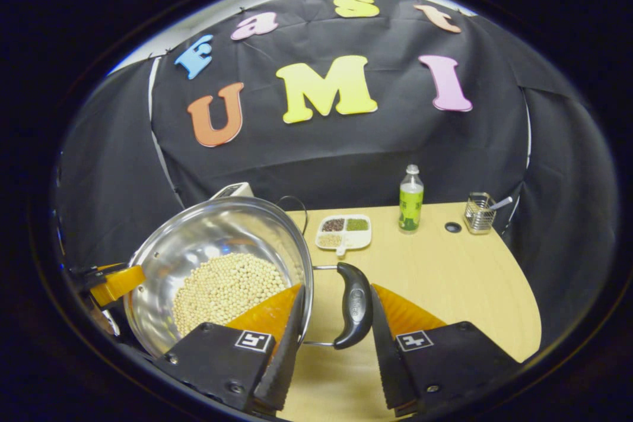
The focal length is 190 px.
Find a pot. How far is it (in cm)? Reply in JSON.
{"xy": [228, 225], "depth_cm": 24.3}
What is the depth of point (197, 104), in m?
0.546
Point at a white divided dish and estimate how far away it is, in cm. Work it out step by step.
Position in the image: (344, 240)
Opposite edges: (316, 235), (371, 235)
Size in pixels = 371 - 316 = 55 px
Real size ≈ 16.1 cm
Depth = focal length * real size / size in pixels = 190 * 16.1 / 55 = 55.6 cm
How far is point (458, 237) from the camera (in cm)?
46.4
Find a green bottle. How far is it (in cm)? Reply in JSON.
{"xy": [412, 186], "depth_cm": 44.7}
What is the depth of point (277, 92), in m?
0.584
